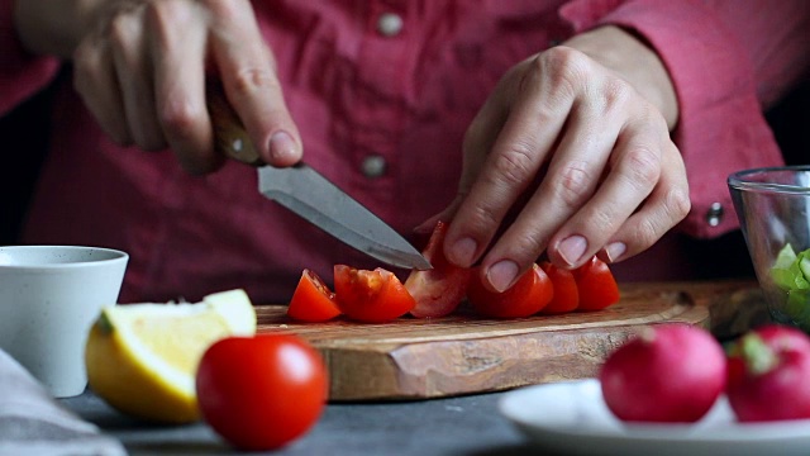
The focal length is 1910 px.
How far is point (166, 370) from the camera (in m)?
0.755
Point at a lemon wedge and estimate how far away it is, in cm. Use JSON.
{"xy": [160, 352], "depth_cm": 75.9}
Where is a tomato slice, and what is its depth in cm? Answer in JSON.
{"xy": [437, 280], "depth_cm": 93.8}
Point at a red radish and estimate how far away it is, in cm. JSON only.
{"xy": [665, 375], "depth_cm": 69.6}
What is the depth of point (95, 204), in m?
1.170
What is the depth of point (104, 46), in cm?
98.8
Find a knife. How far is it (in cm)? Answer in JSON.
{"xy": [310, 193], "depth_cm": 93.5}
